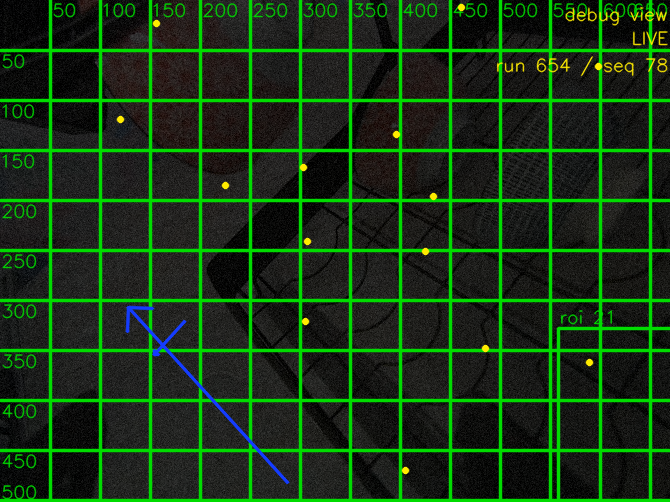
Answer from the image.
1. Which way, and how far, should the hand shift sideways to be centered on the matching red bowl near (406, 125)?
8.8 cm to the right
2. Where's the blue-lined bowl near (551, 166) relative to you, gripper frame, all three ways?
15.0 cm to the right, 0.8 cm up, 13.8 cm forward
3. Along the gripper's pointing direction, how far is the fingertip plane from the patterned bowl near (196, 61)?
8.5 cm
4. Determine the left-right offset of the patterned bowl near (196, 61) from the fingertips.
3.5 cm to the left
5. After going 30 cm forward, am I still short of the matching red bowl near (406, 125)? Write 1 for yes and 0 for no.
0
